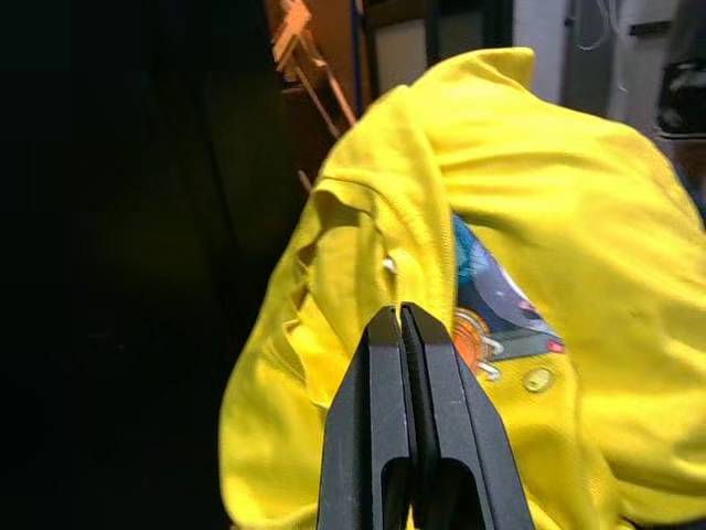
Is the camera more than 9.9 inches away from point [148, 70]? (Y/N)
Y
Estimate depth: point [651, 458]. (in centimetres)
approx. 15.0 centimetres
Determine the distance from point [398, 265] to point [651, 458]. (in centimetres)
approx. 11.5 centimetres
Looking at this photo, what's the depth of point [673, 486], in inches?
approx. 5.9 inches
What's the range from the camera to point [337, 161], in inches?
approx. 10.6 inches
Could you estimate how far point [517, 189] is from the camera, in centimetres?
approx. 23.1 centimetres
